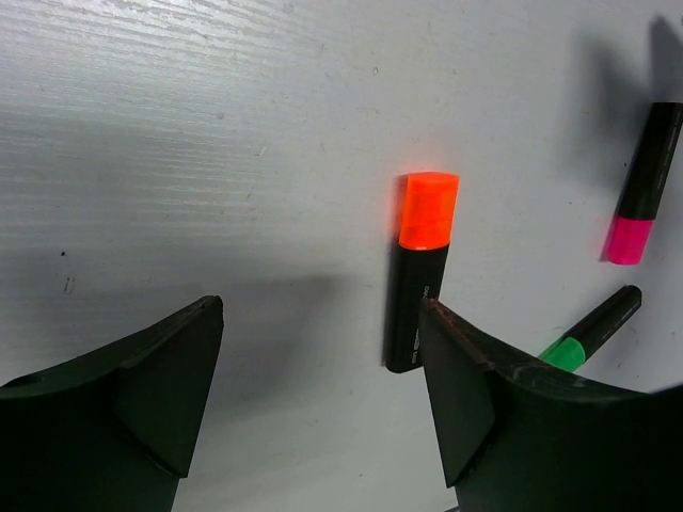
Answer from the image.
**So is the pink-capped highlighter left of the fingers, or right of them?**
right

**The pink-capped highlighter — how far ahead of the fingertips along the approach axis in cm?**
11.6

